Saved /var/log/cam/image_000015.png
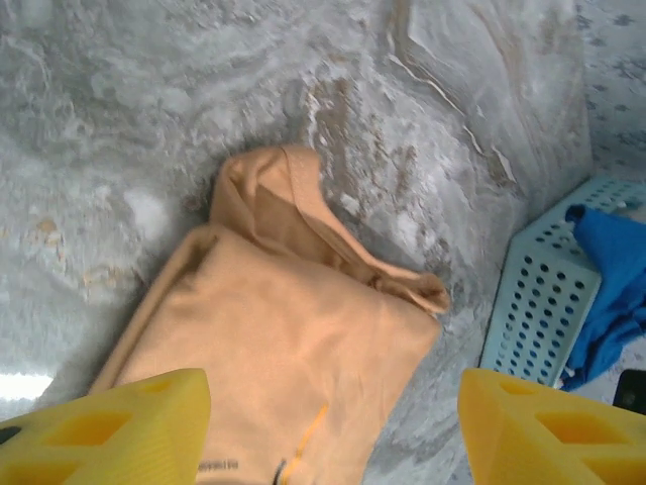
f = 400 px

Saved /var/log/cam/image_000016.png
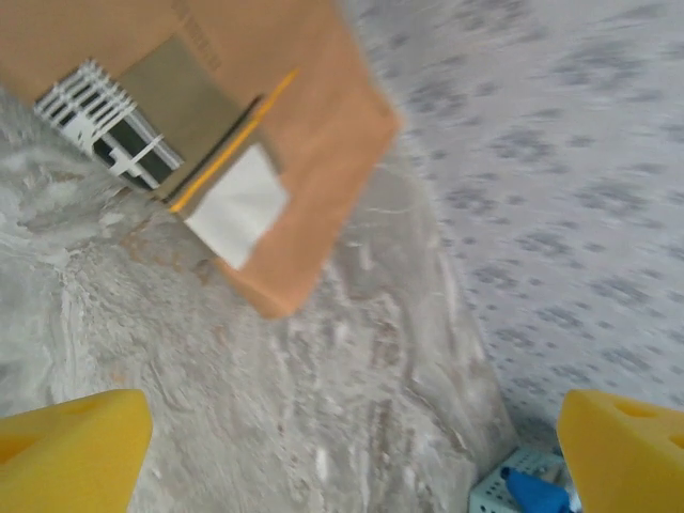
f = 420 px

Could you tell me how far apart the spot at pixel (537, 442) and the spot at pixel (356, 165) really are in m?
roughly 0.644 metres
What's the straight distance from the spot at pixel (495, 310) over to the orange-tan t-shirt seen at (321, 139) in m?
roughly 0.370 metres
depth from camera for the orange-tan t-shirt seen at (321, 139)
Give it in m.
roughly 0.280 metres
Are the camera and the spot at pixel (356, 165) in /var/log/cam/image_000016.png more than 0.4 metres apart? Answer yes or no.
no
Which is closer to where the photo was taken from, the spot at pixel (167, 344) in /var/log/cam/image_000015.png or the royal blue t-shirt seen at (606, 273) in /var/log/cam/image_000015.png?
the spot at pixel (167, 344) in /var/log/cam/image_000015.png
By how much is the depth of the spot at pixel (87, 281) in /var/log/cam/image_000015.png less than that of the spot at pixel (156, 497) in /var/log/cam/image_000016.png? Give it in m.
0.113 metres
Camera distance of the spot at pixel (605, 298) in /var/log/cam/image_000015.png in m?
roughly 0.331 metres
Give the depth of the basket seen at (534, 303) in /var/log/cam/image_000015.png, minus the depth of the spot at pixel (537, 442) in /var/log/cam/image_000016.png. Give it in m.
-0.331 metres
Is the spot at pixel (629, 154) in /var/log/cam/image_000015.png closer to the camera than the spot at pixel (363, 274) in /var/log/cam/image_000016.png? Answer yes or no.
no
